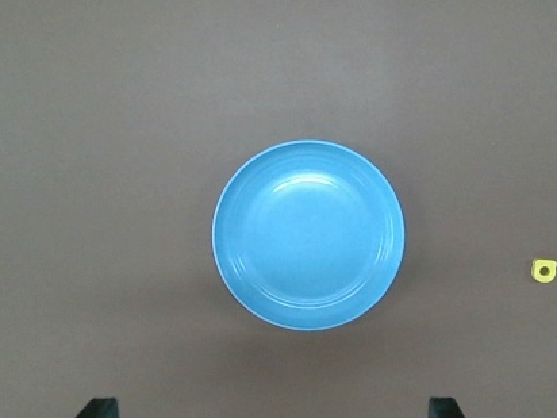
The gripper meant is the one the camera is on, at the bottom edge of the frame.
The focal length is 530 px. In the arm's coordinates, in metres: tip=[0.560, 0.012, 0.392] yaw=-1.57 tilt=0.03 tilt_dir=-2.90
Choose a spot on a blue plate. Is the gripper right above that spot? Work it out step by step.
Blue plate: pixel (308, 218)
Where the gripper would land: (296, 226)
Offset right in the picture: about 0.014 m
Offset up in the picture: about 0.008 m
Picture right, in the arm's axes = (cos(yaw), sin(yaw)) = (cos(-1.57), sin(-1.57)) = (0.001, -1.000)
Picture up, in the arm's axes = (-sin(yaw), cos(yaw)) = (1.000, 0.001)
Move = offset right * picture right + offset up * picture up = 0.014 * (0.001, -1.000) + 0.008 * (1.000, 0.001) = (0.008, -0.014) m
Target = tip + move = (0.560, 0.012) + (0.008, -0.014) = (0.568, -0.002) m
Length of the move = sqrt(0.008^2 + (-0.014)^2) = 0.016 m
Lined up (within 0.02 m)? 0.016 < 0.02, so yes
